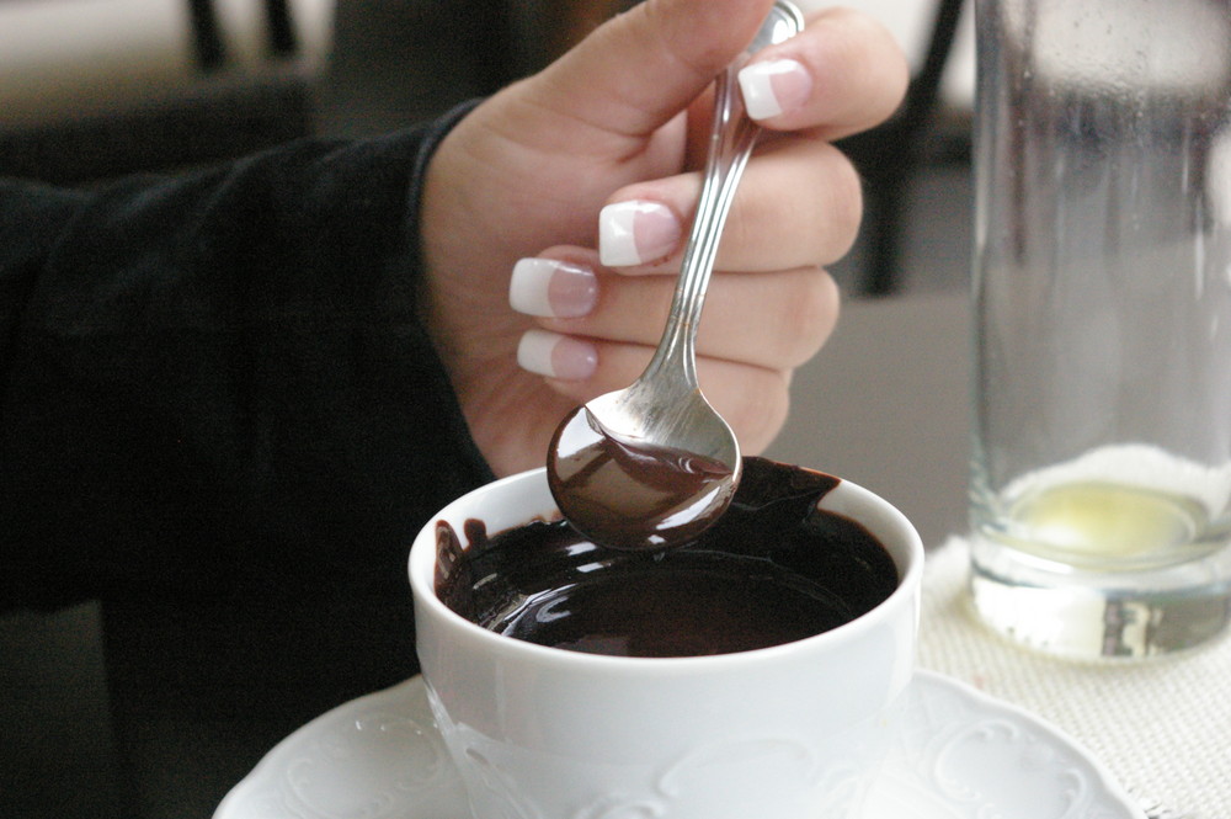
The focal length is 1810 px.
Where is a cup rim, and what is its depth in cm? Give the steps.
Position in the image: (673, 663)
Endpoints: (415, 604), (921, 581)
Size in the image = sqrt((921 - 415)^2 + (604 - 581)^2) = 507 px
Physical size ≈ 7.2 cm
Distance from the camera = focal length * physical size / size in the image = 1810 * 7.2 / 507 = 25.7 cm
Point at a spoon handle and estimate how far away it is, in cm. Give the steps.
Position in the image: (707, 229)
Endpoints: (672, 379), (739, 67)
Size in the image = sqrt((739 - 672)^2 + (379 - 67)^2) = 319 px
Physical size ≈ 5.9 cm
Distance from the camera = focal length * physical size / size in the image = 1810 * 5.9 / 319 = 33.5 cm
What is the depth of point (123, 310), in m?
0.39
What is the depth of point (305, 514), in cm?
39.2
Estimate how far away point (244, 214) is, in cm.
38.6
